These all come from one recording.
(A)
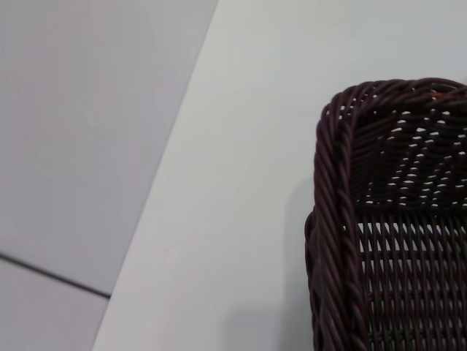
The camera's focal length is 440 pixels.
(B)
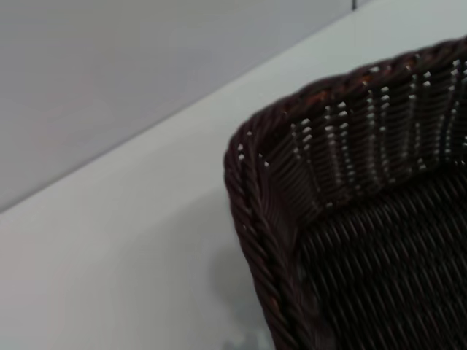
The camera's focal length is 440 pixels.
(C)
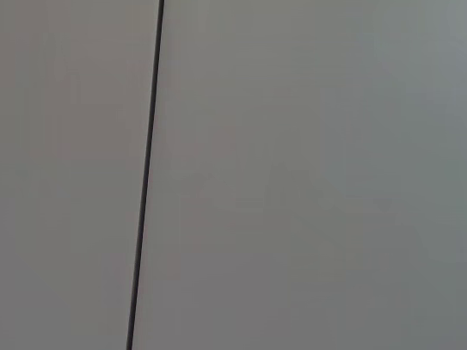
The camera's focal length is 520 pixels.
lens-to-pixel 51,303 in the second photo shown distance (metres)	0.332
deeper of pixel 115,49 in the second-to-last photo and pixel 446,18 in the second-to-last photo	pixel 446,18 in the second-to-last photo
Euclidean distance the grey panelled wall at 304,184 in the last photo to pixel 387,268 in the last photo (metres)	0.087
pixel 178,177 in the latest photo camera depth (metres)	0.401
